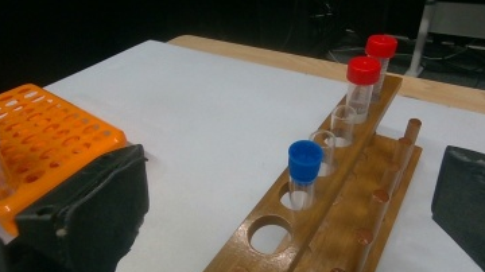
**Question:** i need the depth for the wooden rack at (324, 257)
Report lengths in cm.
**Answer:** About 21.2 cm from the camera.

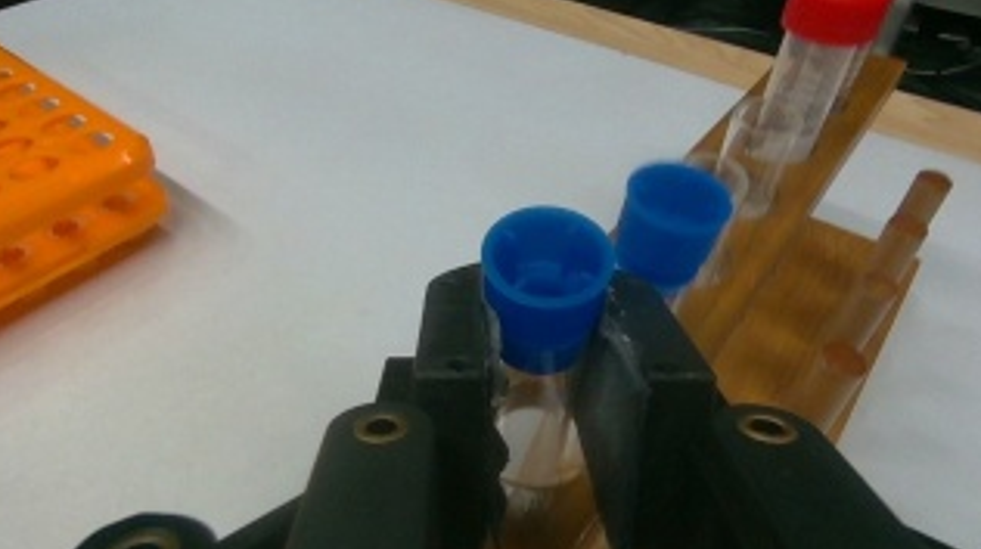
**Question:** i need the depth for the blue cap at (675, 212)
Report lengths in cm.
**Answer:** About 8.9 cm from the camera.

